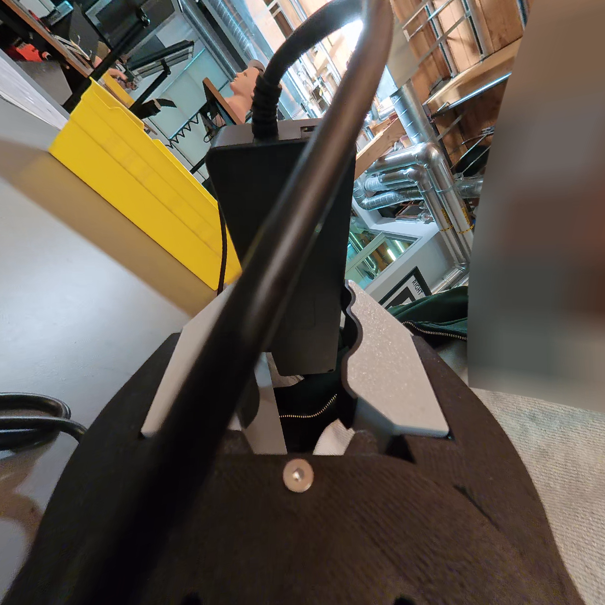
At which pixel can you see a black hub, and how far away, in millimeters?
[318, 277], 120 millimeters

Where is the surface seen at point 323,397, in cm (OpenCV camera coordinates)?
(2.7, 12.1, 32.5)

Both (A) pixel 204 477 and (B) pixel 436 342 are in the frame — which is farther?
(B) pixel 436 342

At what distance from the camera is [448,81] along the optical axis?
2.73 m

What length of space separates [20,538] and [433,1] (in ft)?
12.64

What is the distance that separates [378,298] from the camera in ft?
10.69

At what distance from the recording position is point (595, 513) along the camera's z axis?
15.6 cm

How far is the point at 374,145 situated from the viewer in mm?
2897

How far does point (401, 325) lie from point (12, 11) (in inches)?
123.54

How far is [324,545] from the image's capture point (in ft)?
0.14

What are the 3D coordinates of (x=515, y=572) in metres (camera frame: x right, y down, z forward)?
(0.033, 0.042, 0.039)

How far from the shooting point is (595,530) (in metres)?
0.15

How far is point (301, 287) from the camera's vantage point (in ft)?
0.40

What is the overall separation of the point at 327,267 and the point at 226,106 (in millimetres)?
1809

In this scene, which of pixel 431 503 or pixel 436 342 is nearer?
pixel 431 503

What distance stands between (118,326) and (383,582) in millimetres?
213

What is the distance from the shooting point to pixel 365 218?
4680 millimetres

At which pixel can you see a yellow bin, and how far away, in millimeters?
(137, 183), 343 millimeters

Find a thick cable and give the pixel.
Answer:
(288, 249)

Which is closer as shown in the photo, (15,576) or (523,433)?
(15,576)
